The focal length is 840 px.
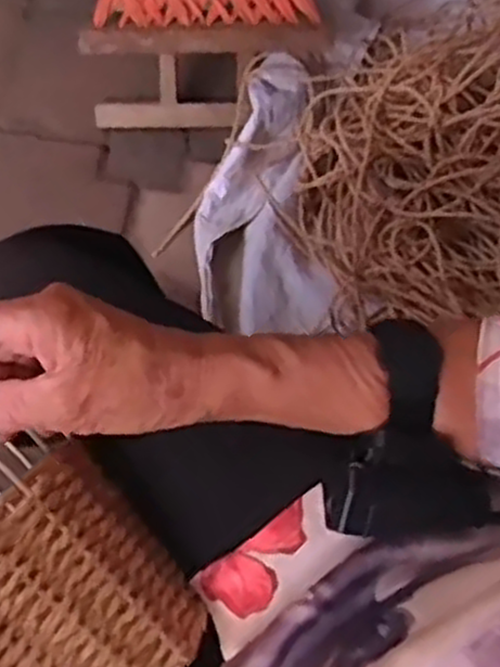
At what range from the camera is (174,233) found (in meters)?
1.033

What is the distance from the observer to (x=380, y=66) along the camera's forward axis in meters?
1.026

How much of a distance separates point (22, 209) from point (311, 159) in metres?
0.372

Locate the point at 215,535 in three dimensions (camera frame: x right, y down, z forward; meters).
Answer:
(-0.018, 0.100, 0.433)

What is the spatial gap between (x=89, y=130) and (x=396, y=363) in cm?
83.2

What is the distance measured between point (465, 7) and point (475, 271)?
418 mm

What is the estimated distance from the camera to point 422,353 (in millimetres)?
398

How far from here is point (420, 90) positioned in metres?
0.986

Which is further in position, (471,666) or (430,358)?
(430,358)

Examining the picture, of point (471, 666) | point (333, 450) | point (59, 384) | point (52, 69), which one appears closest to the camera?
point (471, 666)

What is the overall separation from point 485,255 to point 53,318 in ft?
2.350

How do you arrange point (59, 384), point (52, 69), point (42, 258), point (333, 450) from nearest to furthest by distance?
point (59, 384) → point (333, 450) → point (42, 258) → point (52, 69)

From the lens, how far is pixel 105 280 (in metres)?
0.510

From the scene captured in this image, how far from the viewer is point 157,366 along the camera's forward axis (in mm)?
377

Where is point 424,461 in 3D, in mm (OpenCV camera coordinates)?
(80, 58, 399)

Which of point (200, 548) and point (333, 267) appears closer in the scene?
point (200, 548)

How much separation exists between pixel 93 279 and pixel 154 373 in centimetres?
14.9

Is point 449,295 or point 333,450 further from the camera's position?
point 449,295

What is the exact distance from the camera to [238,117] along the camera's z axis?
3.548 ft

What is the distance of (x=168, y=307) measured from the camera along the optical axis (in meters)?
0.529

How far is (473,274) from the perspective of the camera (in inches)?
39.03

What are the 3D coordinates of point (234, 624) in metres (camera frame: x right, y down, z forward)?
(-0.008, 0.140, 0.424)

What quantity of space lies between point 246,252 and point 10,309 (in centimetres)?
65.0
